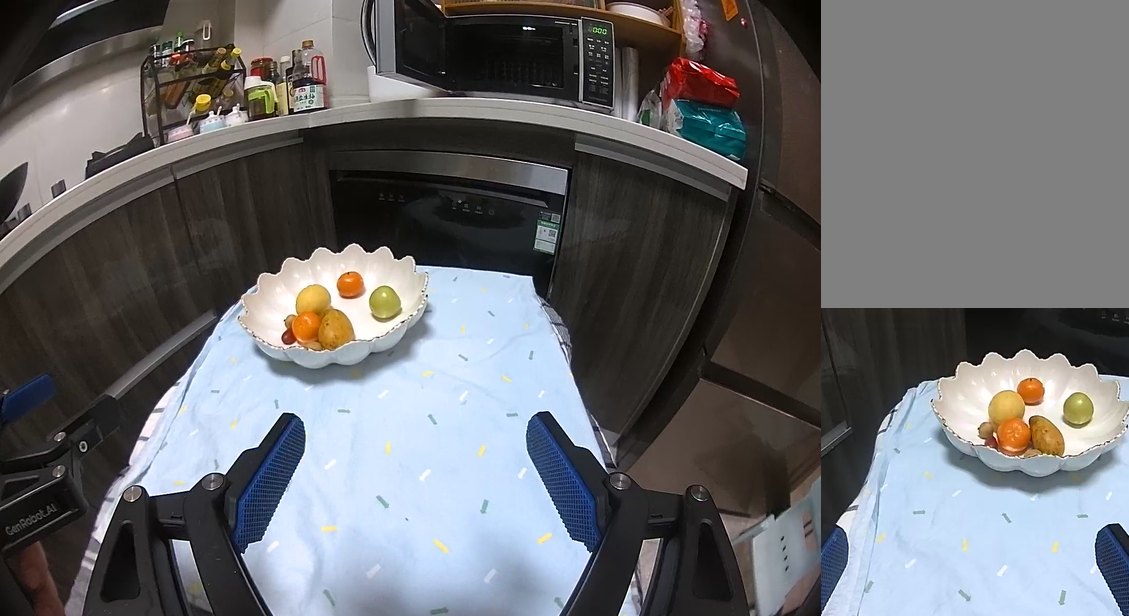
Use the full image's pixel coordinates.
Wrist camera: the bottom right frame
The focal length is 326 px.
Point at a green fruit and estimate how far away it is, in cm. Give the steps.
Position in the image: (1077, 408)
Opposite edges: (1079, 392), (1079, 428)
Size in pixels = 428 - 392 = 36 px
Real size ≈ 5.4 cm
Distance = focal length · real size / size in pixels = 326 · 5.4 / 36 = 48.9 cm
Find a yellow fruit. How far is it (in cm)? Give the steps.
Position in the image: (1006, 406)
Opposite edges: (987, 415), (1022, 399)
Size in pixels = √((1022 - 987)² + (415 - 399)²) = 38 px
Real size ≈ 5.5 cm
Distance = focal length · real size / size in pixels = 326 · 5.5 / 38 = 47.2 cm
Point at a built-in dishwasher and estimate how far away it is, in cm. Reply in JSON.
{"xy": [1081, 326], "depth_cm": 67.6}
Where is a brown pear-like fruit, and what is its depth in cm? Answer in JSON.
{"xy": [1047, 436], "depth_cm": 40.5}
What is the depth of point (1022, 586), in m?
0.288
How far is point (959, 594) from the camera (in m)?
0.286
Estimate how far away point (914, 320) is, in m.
0.722
